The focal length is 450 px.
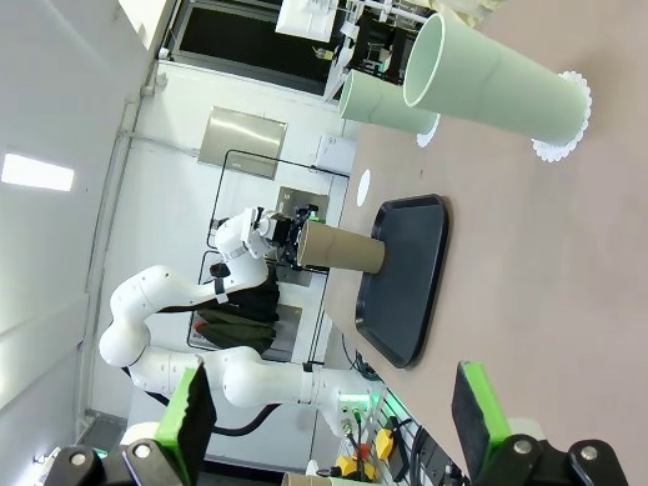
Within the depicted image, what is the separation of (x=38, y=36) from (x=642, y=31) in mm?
2782

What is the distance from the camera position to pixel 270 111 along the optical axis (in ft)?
14.647

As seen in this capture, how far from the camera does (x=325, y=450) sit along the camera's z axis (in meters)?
4.169

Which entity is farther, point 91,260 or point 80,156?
point 91,260

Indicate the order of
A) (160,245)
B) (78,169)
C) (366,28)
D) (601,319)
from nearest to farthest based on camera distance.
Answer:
(601,319) → (366,28) → (78,169) → (160,245)

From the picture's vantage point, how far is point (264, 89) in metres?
4.441

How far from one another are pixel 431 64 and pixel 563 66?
0.493 feet

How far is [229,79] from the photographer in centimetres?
437.6

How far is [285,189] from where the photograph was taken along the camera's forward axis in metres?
4.535

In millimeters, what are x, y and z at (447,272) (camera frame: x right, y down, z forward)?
(166, 40, 590)

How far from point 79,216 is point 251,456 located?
3031 mm

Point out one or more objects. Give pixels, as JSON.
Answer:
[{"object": "bare coaster", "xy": [365, 188]}]

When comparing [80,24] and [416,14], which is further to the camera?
[416,14]

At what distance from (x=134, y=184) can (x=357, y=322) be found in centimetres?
400.4

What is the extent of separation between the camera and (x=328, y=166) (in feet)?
14.903

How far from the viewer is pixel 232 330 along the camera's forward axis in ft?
13.831

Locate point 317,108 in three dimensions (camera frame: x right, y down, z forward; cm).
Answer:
(-6.4, -139.5, 454.0)

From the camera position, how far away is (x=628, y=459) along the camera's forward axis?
0.234 m
